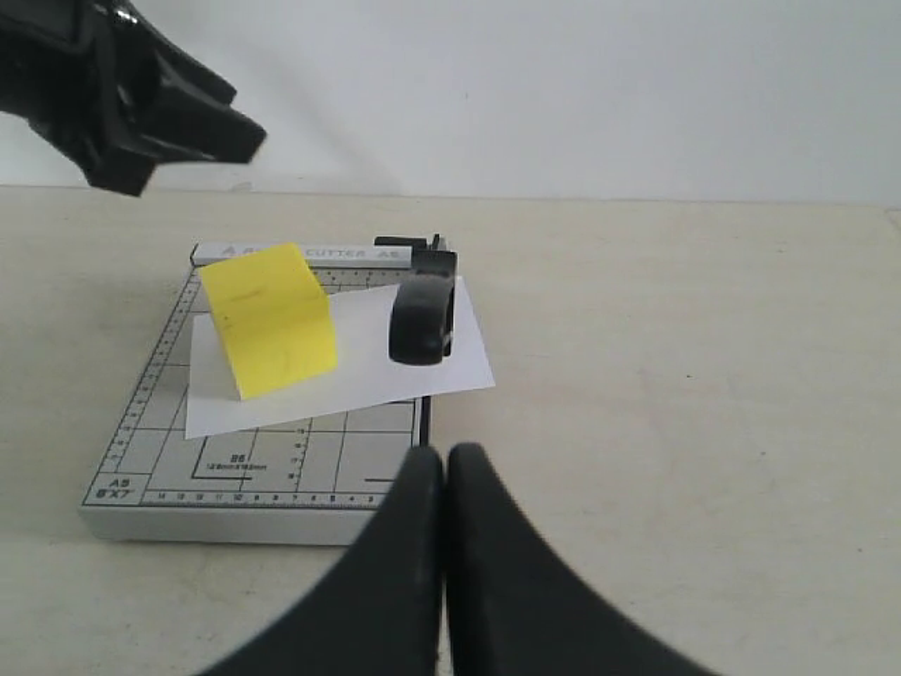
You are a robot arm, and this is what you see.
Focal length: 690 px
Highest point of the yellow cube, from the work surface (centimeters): 9.8
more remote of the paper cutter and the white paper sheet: white paper sheet
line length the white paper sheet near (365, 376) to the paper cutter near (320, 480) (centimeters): 7.9
